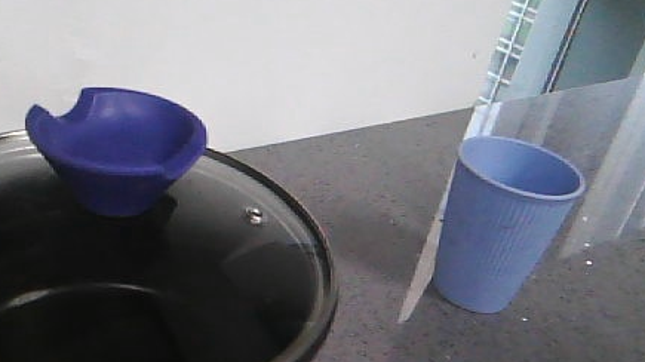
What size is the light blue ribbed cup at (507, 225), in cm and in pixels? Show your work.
True span ~ 12.1 cm
Edges: (487, 312), (528, 142)
Span in pixels = sqrt((528 - 487)**2 + (312 - 142)**2) = 175 px
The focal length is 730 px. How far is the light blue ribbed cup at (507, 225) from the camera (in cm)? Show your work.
Depth = focal length * true span / span in pixels = 730 * 12.1 / 175 = 50.5 cm
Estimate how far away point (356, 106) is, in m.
0.727
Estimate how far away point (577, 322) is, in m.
0.528
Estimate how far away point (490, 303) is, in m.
0.510
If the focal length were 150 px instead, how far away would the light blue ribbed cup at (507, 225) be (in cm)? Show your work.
Depth = focal length * true span / span in pixels = 150 * 12.1 / 175 = 10.4 cm
